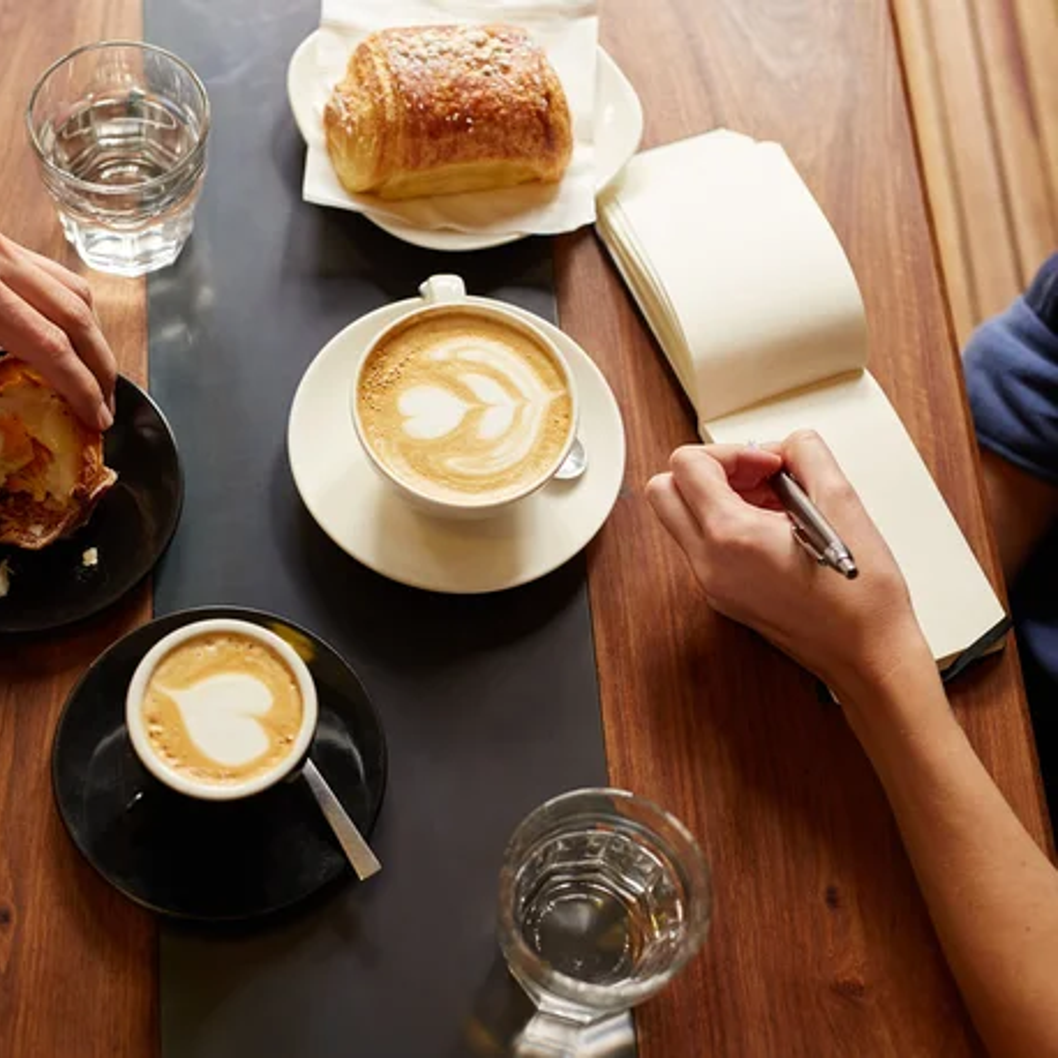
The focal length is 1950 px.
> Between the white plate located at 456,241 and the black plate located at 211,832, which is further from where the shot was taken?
The white plate
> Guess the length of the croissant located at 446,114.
Around 11.2 cm
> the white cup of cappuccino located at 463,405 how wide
Around 9.4 cm
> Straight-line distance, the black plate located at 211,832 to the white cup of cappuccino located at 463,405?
Around 21.4 cm
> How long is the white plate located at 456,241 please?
Around 16.1 cm
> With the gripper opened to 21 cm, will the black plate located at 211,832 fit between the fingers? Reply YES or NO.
YES
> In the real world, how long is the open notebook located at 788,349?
Around 27.3 cm
